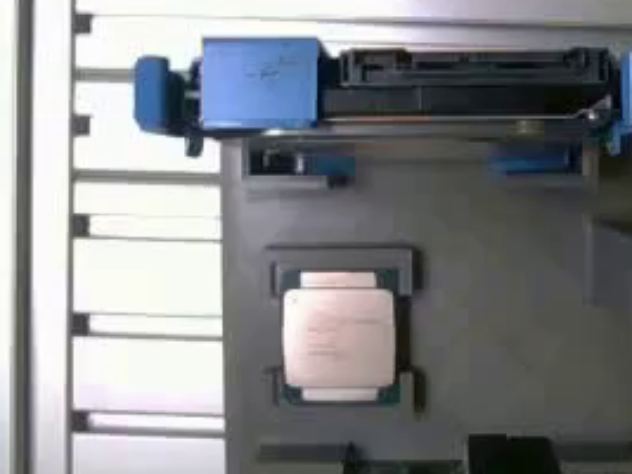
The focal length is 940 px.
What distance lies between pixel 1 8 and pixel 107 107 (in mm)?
57

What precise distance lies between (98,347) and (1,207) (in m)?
0.068

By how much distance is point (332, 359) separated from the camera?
35.3cm

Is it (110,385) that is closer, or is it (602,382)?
(602,382)

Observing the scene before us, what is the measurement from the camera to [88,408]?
1.286 feet

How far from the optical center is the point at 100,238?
38.7 cm

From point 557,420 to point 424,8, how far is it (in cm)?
16.9

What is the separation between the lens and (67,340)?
0.390 m

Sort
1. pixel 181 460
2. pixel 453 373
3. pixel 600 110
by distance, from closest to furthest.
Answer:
pixel 600 110 → pixel 453 373 → pixel 181 460

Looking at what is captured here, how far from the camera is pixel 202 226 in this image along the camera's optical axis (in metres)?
0.378

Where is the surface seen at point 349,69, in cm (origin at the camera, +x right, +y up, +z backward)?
(0.8, 3.8, -21.1)

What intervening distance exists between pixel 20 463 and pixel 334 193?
0.171m

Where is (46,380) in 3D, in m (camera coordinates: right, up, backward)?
(-0.107, -0.057, -0.392)

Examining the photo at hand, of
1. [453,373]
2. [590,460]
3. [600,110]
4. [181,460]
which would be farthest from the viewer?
[181,460]

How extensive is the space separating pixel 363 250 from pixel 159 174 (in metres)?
0.089

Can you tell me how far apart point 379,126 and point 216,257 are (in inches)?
6.94

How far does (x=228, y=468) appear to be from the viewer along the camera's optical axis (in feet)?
1.242

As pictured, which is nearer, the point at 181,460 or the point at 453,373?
the point at 453,373

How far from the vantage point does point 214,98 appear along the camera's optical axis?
21.0 cm

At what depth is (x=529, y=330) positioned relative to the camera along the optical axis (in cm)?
35.6

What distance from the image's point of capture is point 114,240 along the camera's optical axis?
0.385 metres

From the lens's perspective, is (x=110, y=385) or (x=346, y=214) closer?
(x=346, y=214)

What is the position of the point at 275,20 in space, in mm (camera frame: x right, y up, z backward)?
(-15, 85, -368)
